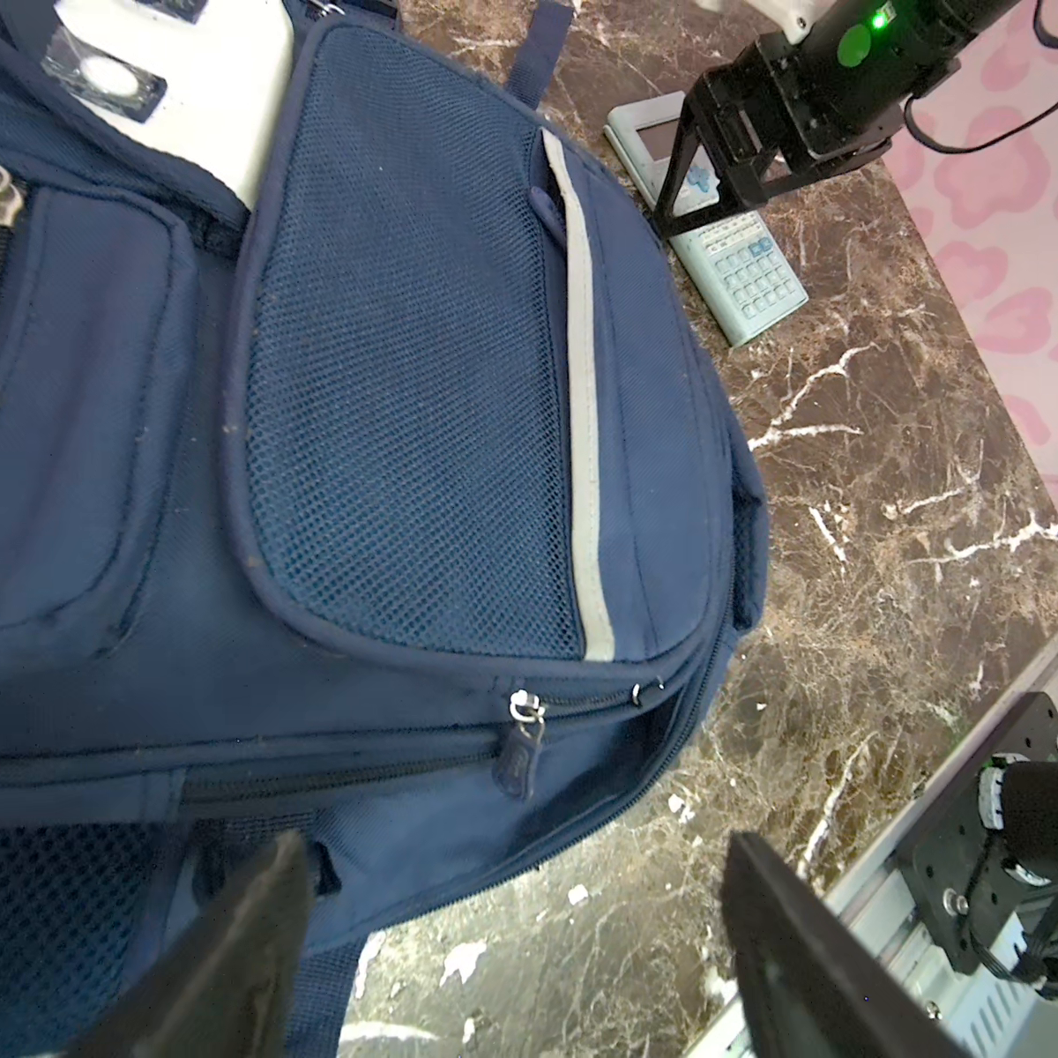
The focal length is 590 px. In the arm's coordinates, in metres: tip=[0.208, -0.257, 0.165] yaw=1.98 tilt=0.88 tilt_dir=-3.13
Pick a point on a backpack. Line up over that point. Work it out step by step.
Backpack: at (212, 523)
Where the gripper would land: (392, 811)
Gap right in the picture ≈ -0.053 m
Gap up in the picture ≈ 0.060 m
Picture right, in the arm's axes = (cos(yaw), sin(yaw)) = (cos(1.98), sin(1.98)) = (-0.398, 0.917)
Picture up, in the arm's axes = (-sin(yaw), cos(yaw)) = (-0.917, -0.398)
Move = gap right × picture right + gap up × picture up = -0.053 × (-0.398, 0.917) + 0.060 × (-0.917, -0.398) = (-0.034, -0.072) m
Target = tip + move = (0.208, -0.257) + (-0.034, -0.072) = (0.174, -0.329) m
Distance to move = √((-0.034)² + (-0.072)²) = 0.080 m
Lined up to begin with (within 0.02 m)? 0.080 ≥ 0.02, so no
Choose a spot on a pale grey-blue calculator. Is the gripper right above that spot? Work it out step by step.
Pale grey-blue calculator: at (730, 255)
Where the gripper would land: (392, 811)
Gap right in the picture ≈ 0.225 m
Gap up in the picture ≈ 0.309 m
Picture right, in the arm's axes = (cos(yaw), sin(yaw)) = (cos(1.98), sin(1.98)) = (-0.398, 0.917)
Picture up, in the arm's axes = (-sin(yaw), cos(yaw)) = (-0.917, -0.398)
Move = gap right × picture right + gap up × picture up = 0.225 × (-0.398, 0.917) + 0.309 × (-0.917, -0.398) = (-0.373, 0.083) m
Target = tip + move = (0.208, -0.257) + (-0.373, 0.083) = (-0.165, -0.174) m
Distance to move = √((-0.373)² + 0.083²) = 0.382 m
Lined up (within 0.02 m)? 0.382 ≥ 0.02, so no
